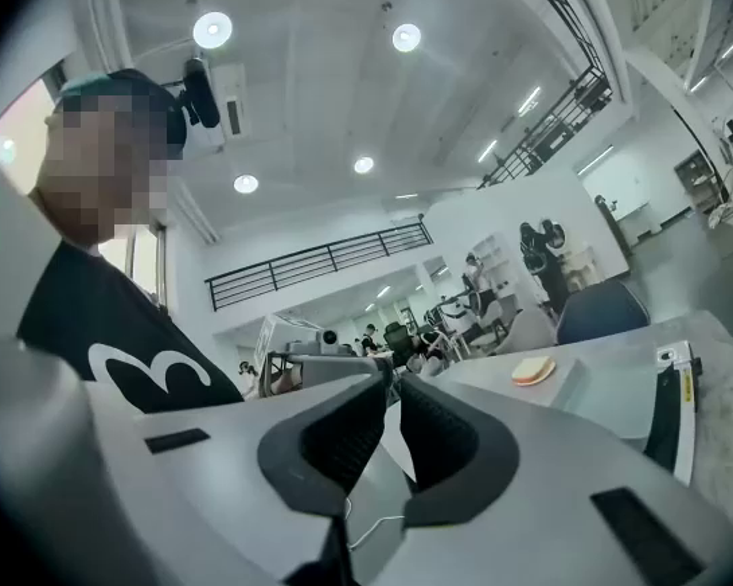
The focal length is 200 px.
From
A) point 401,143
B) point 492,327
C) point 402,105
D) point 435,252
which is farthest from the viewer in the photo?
point 435,252

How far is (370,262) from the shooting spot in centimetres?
476.9

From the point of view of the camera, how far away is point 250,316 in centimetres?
402.6

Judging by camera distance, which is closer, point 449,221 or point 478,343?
point 478,343

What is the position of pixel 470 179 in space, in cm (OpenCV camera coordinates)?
(306.1, -339.9, 502.1)

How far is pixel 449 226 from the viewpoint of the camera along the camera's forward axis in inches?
180.84

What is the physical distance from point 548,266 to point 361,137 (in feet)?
14.24

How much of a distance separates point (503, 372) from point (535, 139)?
5475 millimetres

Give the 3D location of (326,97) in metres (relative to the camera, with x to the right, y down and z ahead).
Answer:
(-0.822, -3.377, 2.636)

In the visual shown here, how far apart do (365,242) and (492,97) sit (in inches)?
184.69

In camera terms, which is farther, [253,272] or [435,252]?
[435,252]

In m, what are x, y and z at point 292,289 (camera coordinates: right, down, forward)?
(-1.583, -0.057, 4.286)

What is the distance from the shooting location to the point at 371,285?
15.824 ft

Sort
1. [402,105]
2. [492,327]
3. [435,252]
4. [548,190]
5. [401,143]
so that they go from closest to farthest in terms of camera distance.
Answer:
[492,327] < [548,190] < [402,105] < [401,143] < [435,252]

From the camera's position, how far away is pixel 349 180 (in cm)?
457.0

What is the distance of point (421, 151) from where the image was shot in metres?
4.33

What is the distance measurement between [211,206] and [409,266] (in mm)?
4776

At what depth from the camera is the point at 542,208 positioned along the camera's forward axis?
2.63 metres

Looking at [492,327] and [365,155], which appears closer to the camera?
[492,327]

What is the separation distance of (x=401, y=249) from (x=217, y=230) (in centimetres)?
460.9

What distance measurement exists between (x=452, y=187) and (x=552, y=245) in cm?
376.6

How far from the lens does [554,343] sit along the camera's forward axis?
78.2 cm

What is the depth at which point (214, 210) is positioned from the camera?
381.7 cm
